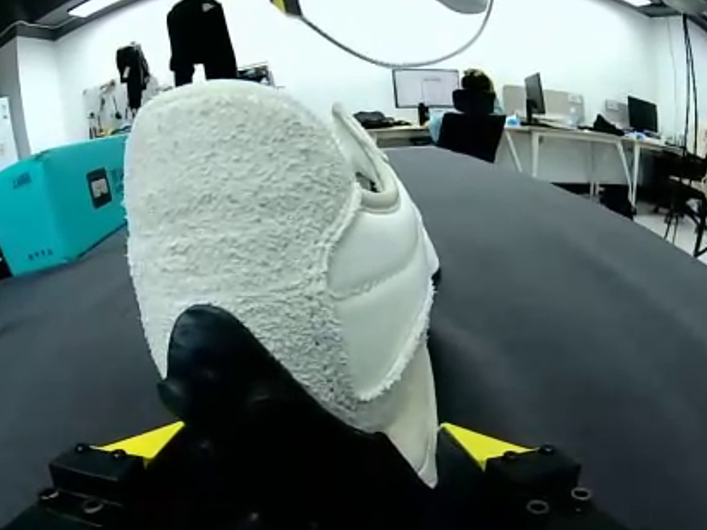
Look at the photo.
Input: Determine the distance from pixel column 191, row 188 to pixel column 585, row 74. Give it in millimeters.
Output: The distance is about 4462 mm.
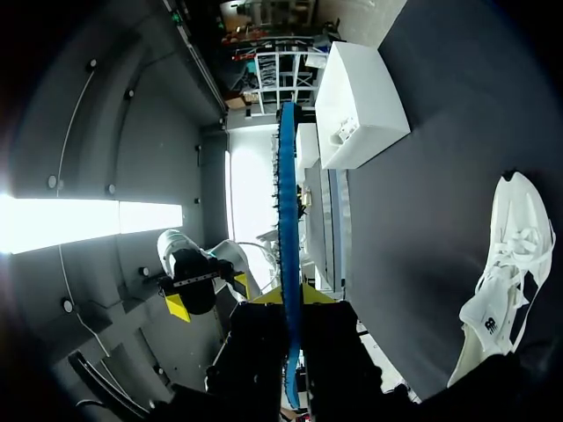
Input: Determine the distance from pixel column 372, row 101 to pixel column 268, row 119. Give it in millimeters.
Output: The distance is about 4840 mm.
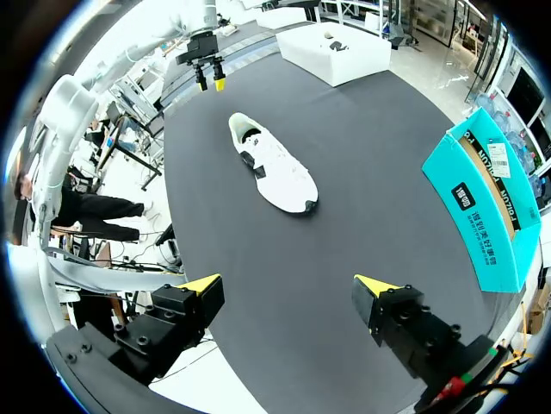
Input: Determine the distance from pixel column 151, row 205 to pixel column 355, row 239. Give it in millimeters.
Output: The distance is about 2088 mm.
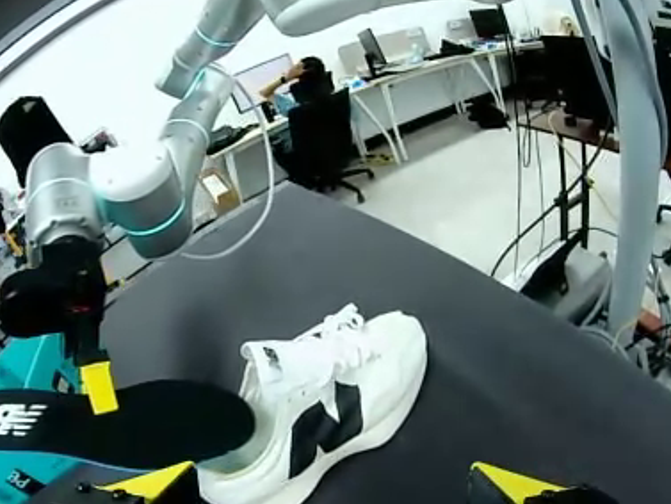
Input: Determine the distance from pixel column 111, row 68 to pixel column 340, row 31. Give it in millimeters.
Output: The distance is about 2075 mm.
